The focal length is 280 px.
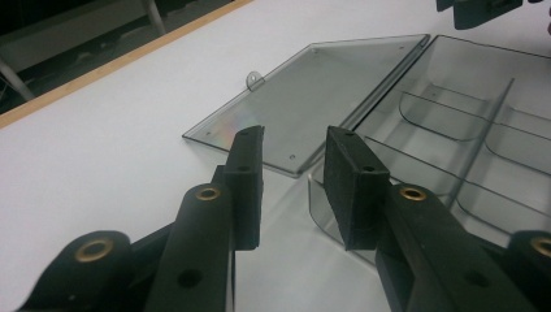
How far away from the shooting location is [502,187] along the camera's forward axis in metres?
0.17

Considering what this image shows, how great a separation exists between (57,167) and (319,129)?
21.2cm

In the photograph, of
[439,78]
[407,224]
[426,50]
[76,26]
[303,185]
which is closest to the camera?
[407,224]

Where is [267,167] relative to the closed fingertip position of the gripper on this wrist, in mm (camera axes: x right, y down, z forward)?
(-16, 2, 92)

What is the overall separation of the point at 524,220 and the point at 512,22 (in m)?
0.28

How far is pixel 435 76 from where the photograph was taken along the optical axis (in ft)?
0.79

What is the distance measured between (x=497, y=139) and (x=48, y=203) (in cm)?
32.1

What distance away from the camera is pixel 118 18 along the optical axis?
155.0cm

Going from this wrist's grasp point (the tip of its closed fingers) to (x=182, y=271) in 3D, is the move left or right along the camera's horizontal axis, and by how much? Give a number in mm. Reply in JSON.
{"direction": "left", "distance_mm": 28}

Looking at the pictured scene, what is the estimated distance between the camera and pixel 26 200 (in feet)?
0.66

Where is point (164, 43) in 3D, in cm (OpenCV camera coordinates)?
(-15.4, -15.6, 39.2)

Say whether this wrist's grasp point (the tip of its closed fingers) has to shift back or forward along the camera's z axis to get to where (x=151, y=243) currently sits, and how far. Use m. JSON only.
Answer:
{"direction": "back", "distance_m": 0.048}

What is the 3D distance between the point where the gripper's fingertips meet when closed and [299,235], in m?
0.07

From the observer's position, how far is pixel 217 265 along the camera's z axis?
0.05 meters

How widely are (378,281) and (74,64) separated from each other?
7.159 ft

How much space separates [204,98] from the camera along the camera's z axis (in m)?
0.27

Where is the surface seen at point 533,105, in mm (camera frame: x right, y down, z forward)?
(195, -37, 210)

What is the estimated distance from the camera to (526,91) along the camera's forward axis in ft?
0.68

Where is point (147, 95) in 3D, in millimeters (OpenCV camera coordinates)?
(-127, -60, 282)

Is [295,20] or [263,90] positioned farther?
[295,20]

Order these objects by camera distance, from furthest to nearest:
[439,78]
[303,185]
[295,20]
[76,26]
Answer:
[76,26], [295,20], [439,78], [303,185]

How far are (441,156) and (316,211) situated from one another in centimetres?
10.5

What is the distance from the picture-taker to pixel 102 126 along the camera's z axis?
0.25 m

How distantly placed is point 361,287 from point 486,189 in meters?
0.10

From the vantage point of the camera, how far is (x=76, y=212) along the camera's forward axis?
0.19m

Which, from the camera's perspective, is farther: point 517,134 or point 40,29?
point 40,29
